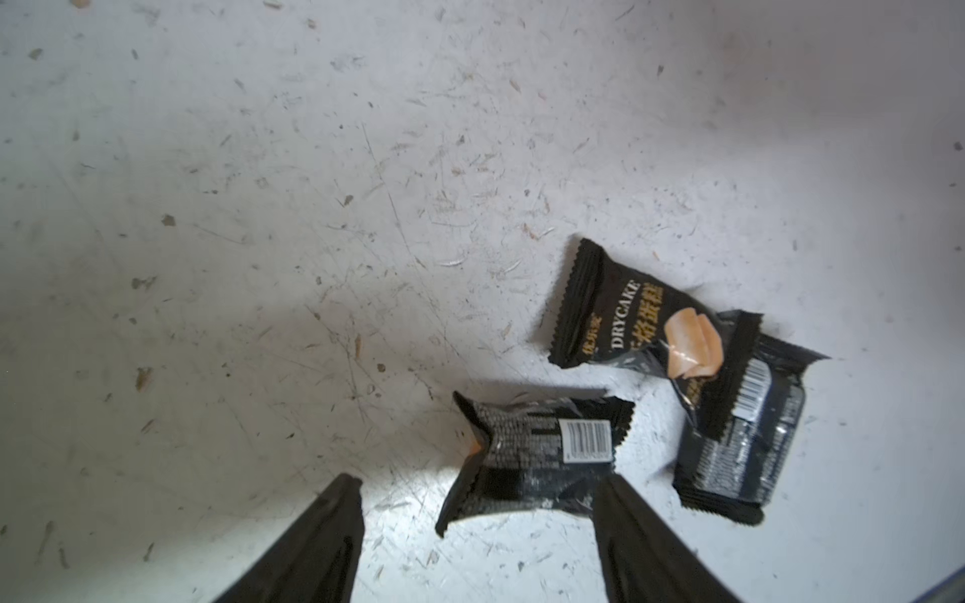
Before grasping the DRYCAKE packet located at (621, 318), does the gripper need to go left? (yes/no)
no
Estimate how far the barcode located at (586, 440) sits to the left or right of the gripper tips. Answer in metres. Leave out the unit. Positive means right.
0.04
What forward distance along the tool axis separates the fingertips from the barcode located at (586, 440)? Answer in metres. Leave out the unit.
0.03
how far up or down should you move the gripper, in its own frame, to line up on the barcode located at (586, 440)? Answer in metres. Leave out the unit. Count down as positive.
0.02
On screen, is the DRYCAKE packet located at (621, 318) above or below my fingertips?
above
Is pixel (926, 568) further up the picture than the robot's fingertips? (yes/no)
no
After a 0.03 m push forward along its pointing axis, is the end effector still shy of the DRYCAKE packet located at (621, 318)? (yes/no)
yes
